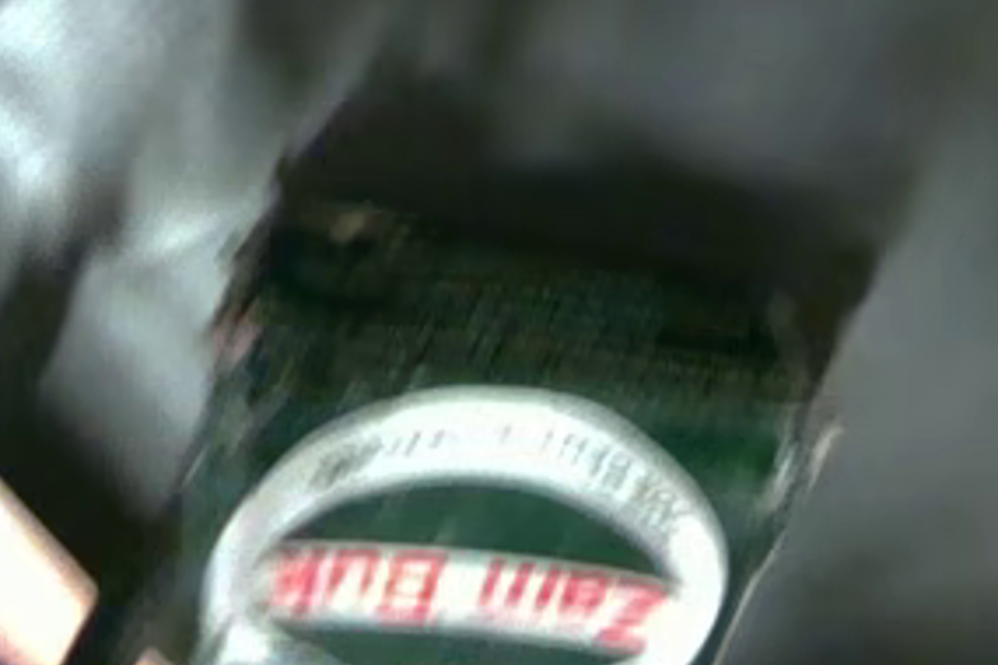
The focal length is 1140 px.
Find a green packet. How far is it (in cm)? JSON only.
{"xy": [520, 432], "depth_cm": 11.0}
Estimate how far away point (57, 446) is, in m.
0.139
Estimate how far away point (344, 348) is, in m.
0.111
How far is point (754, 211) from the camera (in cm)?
12.7
